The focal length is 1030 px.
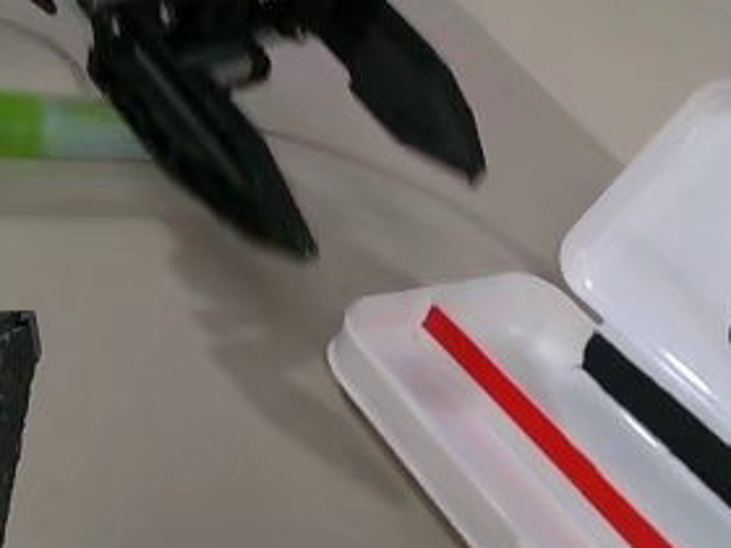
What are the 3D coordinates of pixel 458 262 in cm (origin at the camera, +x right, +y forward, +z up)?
(3.6, 40.4, 0.5)

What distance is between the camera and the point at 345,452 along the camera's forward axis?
299 mm

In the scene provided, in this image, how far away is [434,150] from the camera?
0.936ft

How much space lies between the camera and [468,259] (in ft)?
1.339

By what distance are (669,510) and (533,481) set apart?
41 millimetres

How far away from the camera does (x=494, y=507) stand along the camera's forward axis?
26.3cm

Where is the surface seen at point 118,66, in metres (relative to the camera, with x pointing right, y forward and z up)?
(-0.066, 0.273, 0.056)

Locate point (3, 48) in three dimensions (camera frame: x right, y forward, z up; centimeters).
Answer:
(-15.3, 42.7, 9.6)

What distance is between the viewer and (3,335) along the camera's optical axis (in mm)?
94

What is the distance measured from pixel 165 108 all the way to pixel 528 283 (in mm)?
152

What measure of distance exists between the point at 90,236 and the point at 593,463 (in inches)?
7.10

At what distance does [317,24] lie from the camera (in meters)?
0.300

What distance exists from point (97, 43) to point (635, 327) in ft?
0.612

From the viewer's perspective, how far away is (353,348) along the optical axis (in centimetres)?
31.2

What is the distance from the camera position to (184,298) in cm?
33.8

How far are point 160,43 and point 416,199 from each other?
18.2 centimetres

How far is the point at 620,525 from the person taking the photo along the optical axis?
0.290m

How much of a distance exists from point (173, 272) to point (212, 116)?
9.8 centimetres
